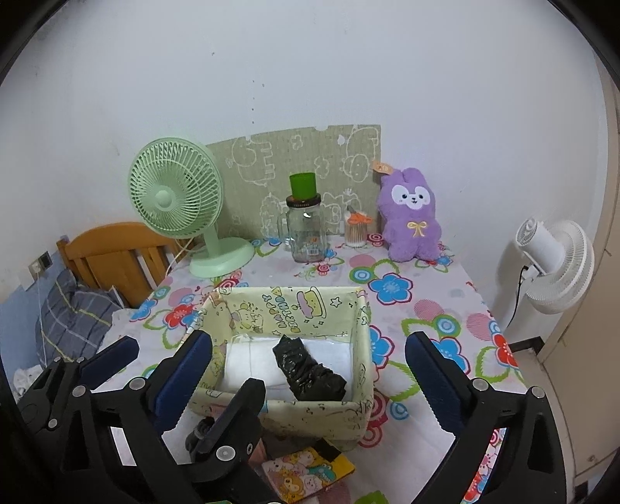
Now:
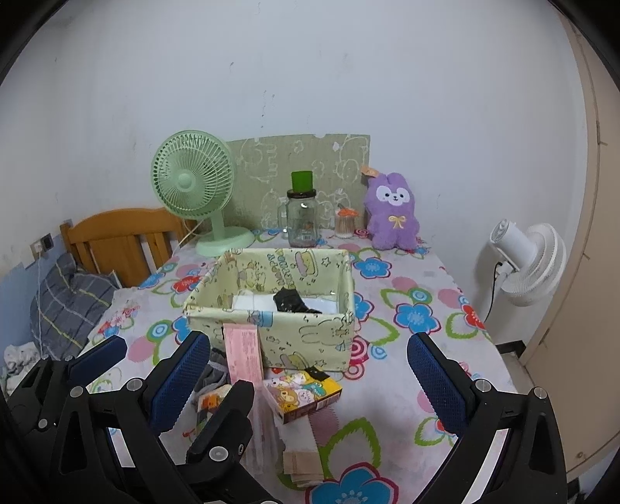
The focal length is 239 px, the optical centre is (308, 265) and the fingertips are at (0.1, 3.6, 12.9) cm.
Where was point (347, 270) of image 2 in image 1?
[363, 323]
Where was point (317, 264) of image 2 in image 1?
[324, 305]
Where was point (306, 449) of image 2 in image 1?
out of view
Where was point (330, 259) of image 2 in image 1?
[341, 299]
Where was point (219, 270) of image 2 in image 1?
[206, 317]
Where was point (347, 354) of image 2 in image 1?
[362, 426]
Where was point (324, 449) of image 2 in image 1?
out of view
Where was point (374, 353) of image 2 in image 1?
[394, 412]
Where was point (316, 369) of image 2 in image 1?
[325, 442]
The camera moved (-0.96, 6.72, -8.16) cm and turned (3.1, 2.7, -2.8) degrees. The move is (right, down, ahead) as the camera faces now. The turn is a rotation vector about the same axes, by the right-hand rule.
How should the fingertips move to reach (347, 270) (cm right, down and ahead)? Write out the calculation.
In image 1: (363, 323)
Lens distortion: small
With the camera's turn undone = (363, 323) rotated by (-3.1, -2.7, 2.8) degrees = (349, 339)
Parallax in y = 339 − 270 = 69 px
Pixels from centre = 339 − 265 = 74 px
Depth = (focal length × move down − pixels from centre × move ahead) ÷ parallax = (239 × 6.72 − 74 × (-8.16)) ÷ 69 = (1606.08 − (-603.84)) ÷ 69 = 2209.92 ÷ 69 = 32.0 cm
Right of the camera = (x − centre x) × depth ÷ focal length = (347 − 308) × 32.0 ÷ 239 = 5.2 cm
Down from the camera = (y − centre y) × depth ÷ focal length = (270 − 265) × 32.0 ÷ 239 = 0.7 cm
Offset = (right, down, depth) − fingertips = (5.2, 0.7, 32.0) − (0.1, 3.6, 12.9) = (5.1, -2.9, 19.1) cm
Between the fingers? no
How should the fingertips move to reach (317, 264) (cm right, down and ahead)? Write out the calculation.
In image 1: (324, 305)
Lens distortion: small
With the camera's turn undone = (324, 305) rotated by (-3.1, -2.7, 2.8) degrees = (311, 319)
Parallax in y = 319 − 264 = 55 px
Pixels from centre = 319 − 265 = 54 px
Depth = (focal length × move down − pixels from centre × move ahead) ÷ parallax = (239 × 6.72 − 54 × (-8.16)) ÷ 55 = (1606.08 − (-440.64)) ÷ 55 = 2046.72 ÷ 55 = 37.2 cm
Right of the camera = (x − centre x) × depth ÷ focal length = (317 − 308) × 37.2 ÷ 239 = 1.4 cm
Down from the camera = (y − centre y) × depth ÷ focal length = (264 − 265) × 37.2 ÷ 239 = -0.2 cm
Offset = (right, down, depth) − fingertips = (1.4, -0.2, 37.2) − (0.1, 3.6, 12.9) = (1.3, -3.8, 24.3) cm
Between the fingers? no
